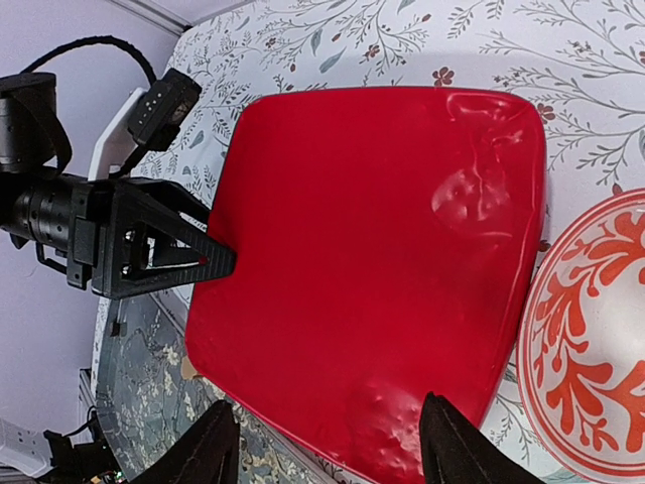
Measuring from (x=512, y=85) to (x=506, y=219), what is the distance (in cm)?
11.8

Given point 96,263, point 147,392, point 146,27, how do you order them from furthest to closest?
point 146,27, point 147,392, point 96,263

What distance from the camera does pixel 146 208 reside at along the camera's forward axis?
173mm

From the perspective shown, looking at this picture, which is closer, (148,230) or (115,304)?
(148,230)

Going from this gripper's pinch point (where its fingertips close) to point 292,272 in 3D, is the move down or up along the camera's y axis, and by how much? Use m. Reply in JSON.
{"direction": "up", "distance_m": 0.036}

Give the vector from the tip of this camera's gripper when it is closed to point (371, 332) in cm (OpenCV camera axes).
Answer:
(1.9, -1.3, 5.2)

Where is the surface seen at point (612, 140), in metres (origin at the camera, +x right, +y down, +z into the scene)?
(0.161, -0.056, 0.140)

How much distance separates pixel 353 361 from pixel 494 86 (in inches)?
7.25

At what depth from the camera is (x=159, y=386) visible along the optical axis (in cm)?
34.5

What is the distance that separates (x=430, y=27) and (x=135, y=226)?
0.247 m

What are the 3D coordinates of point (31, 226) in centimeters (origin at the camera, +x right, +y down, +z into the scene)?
(-20.6, -1.0, 18.1)

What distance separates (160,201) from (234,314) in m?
0.111

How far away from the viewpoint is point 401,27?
0.235 meters

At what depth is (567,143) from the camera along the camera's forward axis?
15.6 cm

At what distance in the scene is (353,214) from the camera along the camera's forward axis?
0.521 ft

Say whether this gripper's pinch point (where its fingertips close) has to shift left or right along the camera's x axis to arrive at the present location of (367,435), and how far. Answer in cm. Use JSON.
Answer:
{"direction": "right", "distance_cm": 1.8}

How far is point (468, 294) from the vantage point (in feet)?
0.407

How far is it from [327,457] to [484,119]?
17.1 cm

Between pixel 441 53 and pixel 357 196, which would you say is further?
pixel 441 53

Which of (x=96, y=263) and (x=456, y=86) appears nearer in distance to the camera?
(x=96, y=263)

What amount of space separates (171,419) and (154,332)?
10.6 centimetres

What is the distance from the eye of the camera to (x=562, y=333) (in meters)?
0.125

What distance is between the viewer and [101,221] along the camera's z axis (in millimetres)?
171

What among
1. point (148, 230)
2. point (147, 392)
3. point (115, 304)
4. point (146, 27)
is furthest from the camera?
point (146, 27)

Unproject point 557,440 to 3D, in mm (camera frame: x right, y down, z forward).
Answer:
(92, 78, 98)

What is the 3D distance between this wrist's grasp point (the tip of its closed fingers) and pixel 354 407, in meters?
0.056

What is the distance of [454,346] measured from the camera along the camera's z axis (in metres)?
0.123
